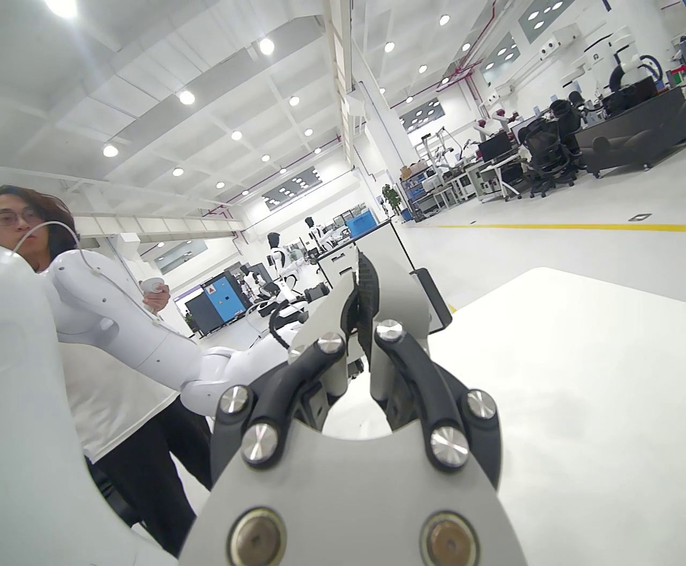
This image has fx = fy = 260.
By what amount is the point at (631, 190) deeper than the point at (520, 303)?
1771 mm
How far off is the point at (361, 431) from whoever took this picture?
457 mm
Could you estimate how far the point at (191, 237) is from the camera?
5983 mm
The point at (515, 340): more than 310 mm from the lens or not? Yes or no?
yes
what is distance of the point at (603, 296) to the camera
431 mm
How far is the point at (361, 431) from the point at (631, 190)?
3445 mm
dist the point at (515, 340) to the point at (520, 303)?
124 mm
